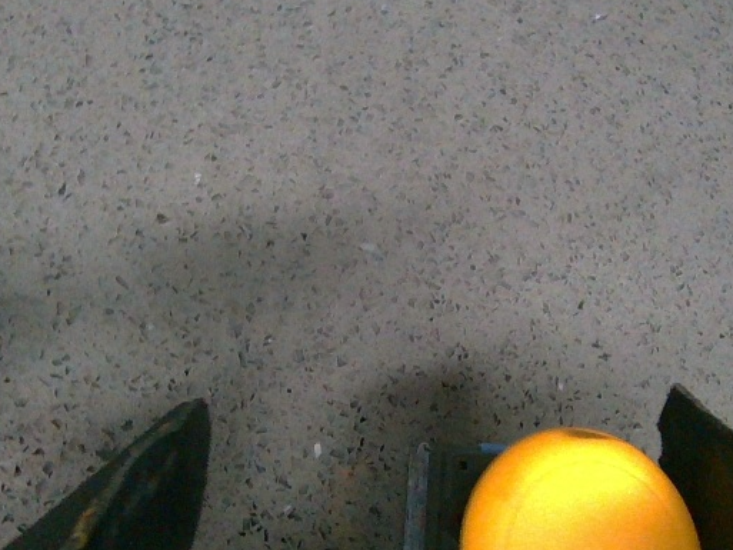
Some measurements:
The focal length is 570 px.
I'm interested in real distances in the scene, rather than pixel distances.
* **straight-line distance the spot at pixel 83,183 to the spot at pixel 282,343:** 0.071 meters
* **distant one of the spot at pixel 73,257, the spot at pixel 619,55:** the spot at pixel 619,55
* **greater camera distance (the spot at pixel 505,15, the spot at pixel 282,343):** the spot at pixel 505,15
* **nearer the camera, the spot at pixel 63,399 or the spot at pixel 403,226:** the spot at pixel 63,399
